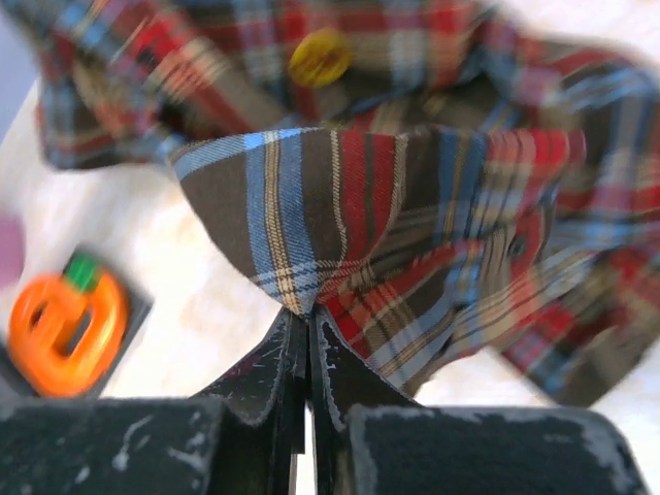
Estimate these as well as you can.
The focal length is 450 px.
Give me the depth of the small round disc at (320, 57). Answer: 34.6 cm
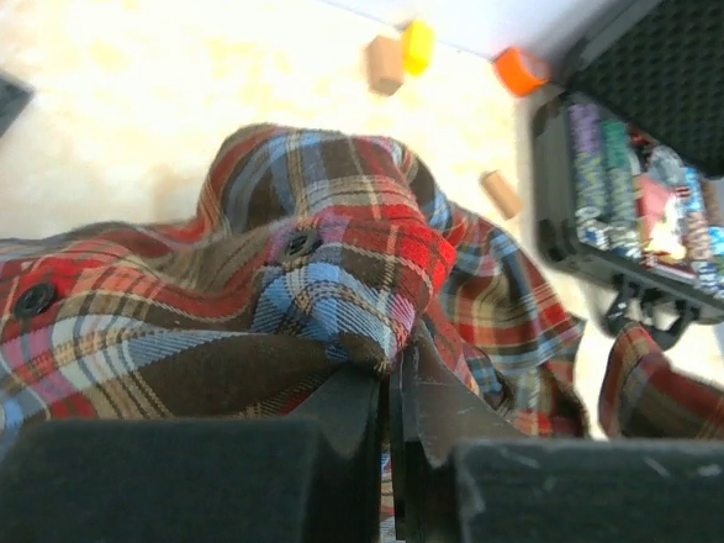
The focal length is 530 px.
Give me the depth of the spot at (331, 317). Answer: 11.4 cm
